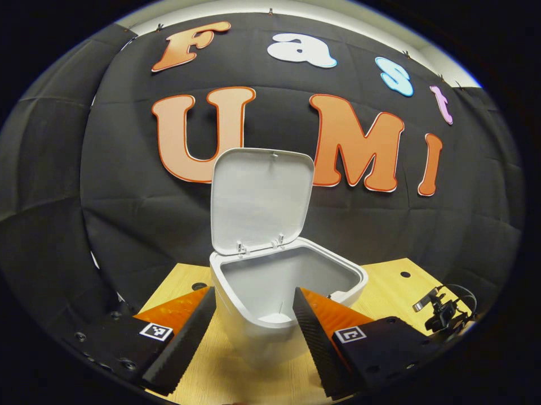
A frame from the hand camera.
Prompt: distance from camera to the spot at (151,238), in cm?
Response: Roughly 55.9 cm.

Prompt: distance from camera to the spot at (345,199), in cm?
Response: Roughly 56.0 cm.

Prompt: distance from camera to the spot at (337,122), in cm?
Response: Roughly 46.4 cm.

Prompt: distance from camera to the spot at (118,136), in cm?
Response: Roughly 39.3 cm.

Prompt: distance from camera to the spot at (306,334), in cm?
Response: Roughly 8.8 cm.

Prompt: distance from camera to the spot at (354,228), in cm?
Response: Roughly 60.6 cm.

